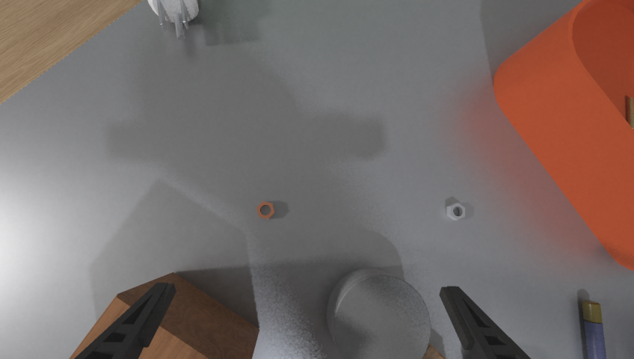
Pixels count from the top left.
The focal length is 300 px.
left or right to line up w/ the drill bit?
Right
How much should the hand move up or down, in its own frame, to line up with the drill bit?
Up by 3.0cm
Teleop question: on the wrist feed, do I drive up or down to aim at the plug?
Up
Report the horizontal and vertical correction that brings the gripper in line with pixel (617, 29).
Right by 23.4cm, then up by 8.2cm
For the next grasp on the plug, shift left or shift right?
Left
What's the approach-axis offset to the nut seen at (459, 209) from the fingertips?
About 8.2cm
